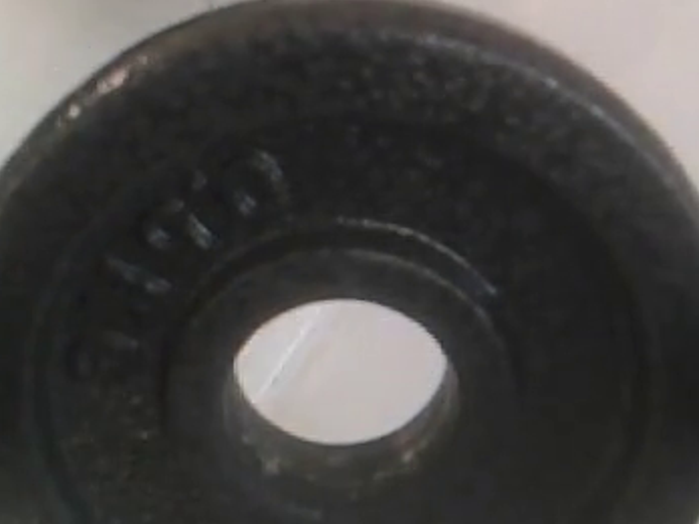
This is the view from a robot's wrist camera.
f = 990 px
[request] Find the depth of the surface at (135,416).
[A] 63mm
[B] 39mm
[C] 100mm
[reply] C
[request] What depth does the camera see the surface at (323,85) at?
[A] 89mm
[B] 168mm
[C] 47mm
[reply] A
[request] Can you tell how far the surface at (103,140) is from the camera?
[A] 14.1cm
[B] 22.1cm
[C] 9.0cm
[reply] C
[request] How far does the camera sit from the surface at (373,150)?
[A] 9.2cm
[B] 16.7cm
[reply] A
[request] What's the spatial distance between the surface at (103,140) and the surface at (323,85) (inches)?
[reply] 0.8in.
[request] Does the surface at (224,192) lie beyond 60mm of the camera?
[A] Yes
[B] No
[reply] A
